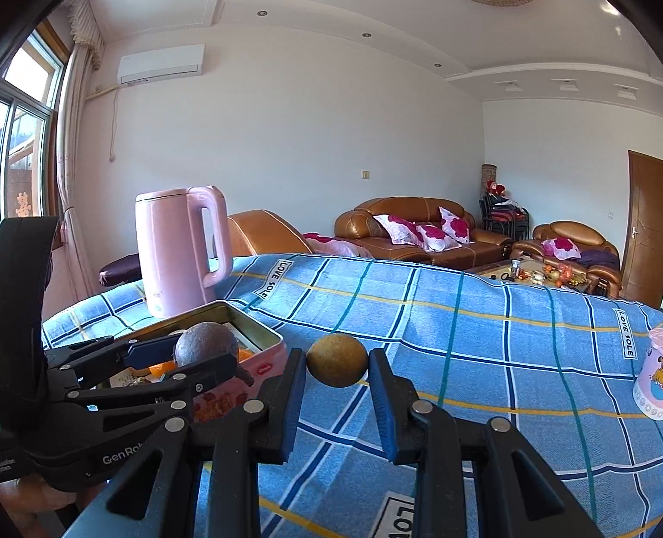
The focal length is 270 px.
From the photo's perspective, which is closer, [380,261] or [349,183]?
[380,261]

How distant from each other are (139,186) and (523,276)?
118.69 inches

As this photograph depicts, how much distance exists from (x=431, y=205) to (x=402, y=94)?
149.6cm

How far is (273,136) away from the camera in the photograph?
2197 mm

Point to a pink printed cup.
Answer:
[659, 374]

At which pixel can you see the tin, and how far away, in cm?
[262,336], 29.0 cm

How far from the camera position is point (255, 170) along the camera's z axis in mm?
2203

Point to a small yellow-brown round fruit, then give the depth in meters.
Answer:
(337, 365), 0.112 meters

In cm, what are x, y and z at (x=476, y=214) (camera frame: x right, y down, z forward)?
(230.8, -90.3, 372.6)

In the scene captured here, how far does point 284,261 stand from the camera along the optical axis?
19.58 inches

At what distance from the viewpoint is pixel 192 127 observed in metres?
1.822

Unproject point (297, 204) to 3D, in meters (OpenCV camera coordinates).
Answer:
(-0.323, -0.620, 2.470)

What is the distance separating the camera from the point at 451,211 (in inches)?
120.61

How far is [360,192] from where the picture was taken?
2.759m

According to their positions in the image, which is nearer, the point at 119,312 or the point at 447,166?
the point at 119,312

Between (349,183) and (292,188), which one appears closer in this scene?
(292,188)

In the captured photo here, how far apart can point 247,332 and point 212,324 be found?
0.531 ft

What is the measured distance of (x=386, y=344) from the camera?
0.308 metres

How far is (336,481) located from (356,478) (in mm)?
15

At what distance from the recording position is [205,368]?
13.9 cm
